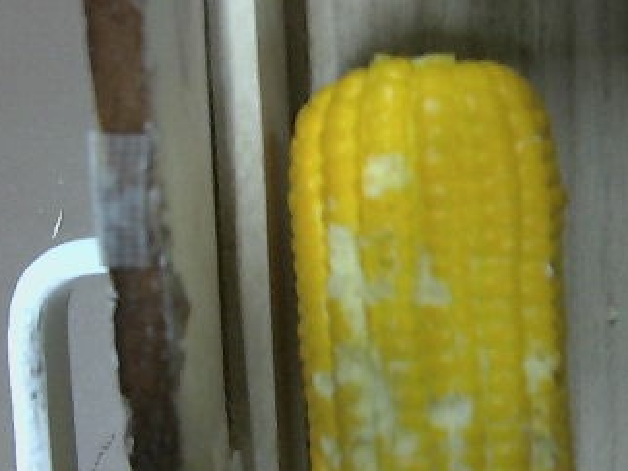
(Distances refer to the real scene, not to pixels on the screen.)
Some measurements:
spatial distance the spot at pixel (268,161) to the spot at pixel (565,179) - 2.9 inches
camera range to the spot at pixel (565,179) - 8.0 inches
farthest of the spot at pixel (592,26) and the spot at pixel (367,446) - the spot at pixel (592,26)
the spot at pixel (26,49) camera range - 13.0 inches
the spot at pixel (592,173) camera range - 7.9 inches
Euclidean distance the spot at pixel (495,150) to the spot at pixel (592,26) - 2.3 inches
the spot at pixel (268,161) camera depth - 6.7 inches
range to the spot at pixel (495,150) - 6.2 inches
